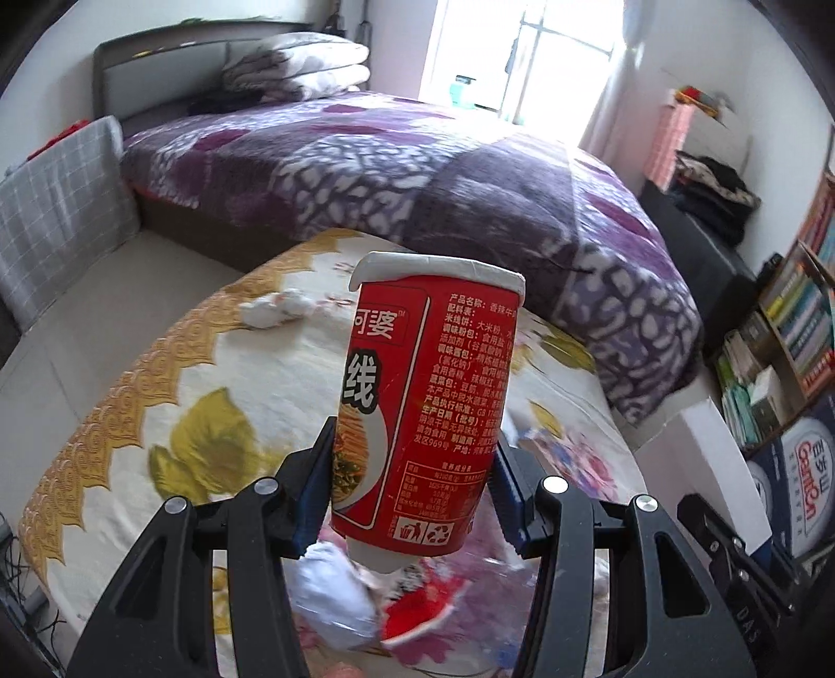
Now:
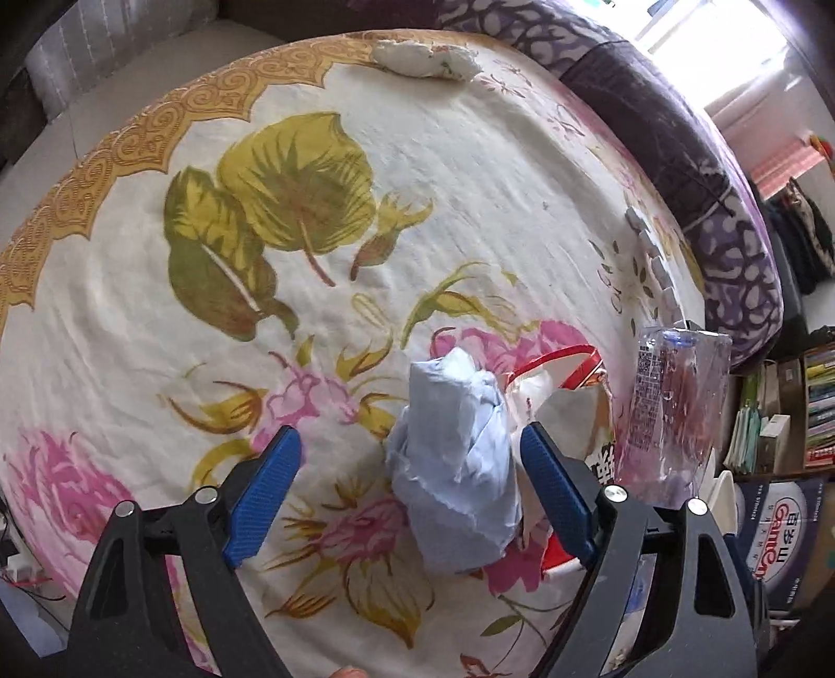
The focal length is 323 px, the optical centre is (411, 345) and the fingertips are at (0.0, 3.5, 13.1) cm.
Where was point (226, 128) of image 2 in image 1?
[167, 412]
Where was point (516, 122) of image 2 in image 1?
[347, 337]
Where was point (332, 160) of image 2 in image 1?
[230, 428]
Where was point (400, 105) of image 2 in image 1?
[263, 364]
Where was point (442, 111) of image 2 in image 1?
[292, 355]
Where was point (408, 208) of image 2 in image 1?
[279, 451]
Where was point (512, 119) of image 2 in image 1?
[343, 335]
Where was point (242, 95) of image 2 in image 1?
[168, 380]
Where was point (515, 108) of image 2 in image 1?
[345, 323]
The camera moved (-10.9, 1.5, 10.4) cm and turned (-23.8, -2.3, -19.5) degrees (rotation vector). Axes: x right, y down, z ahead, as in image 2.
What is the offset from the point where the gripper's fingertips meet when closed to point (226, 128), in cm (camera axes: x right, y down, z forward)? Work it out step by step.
Match in image 1: (167, 412)
Lens distortion: too large to triangulate
Depth by eye ≈ 14.1 cm
Right of the camera ≈ -11.5 cm
Down from the camera ≈ -13.5 cm
Offset = (right, down, depth) − fingertips = (-11.5, -13.5, 14.1) − (0.0, 3.5, 13.1) = (-11.5, -17.0, 1.0) cm
Would the fingertips close on that exact spot? no
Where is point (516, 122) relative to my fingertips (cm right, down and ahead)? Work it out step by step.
Match in image 1: (347, 337)
Lens distortion: too large to triangulate
Depth by eye ≈ 20.2 cm
Right of the camera ≈ 8.5 cm
Down from the camera ≈ -17.9 cm
Offset = (right, down, depth) − fingertips = (8.5, -17.9, 20.2) − (0.0, 3.5, 13.1) = (8.5, -21.4, 7.1) cm
Would the fingertips close on that exact spot? no
